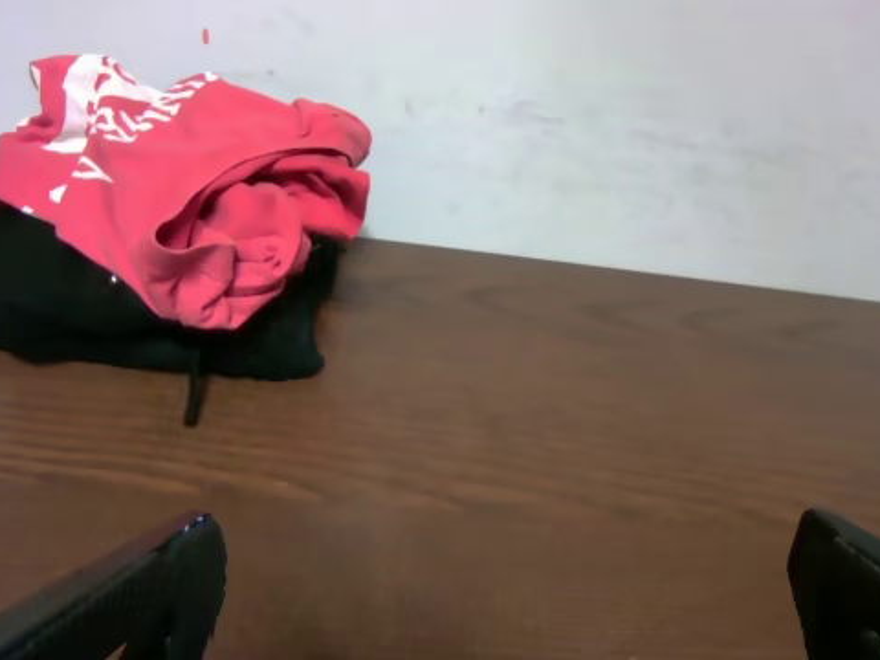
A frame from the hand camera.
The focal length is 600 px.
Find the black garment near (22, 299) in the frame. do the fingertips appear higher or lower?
lower
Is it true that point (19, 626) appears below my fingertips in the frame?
yes
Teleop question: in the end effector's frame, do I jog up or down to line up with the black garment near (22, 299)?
down
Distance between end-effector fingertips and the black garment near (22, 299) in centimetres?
37.6 cm
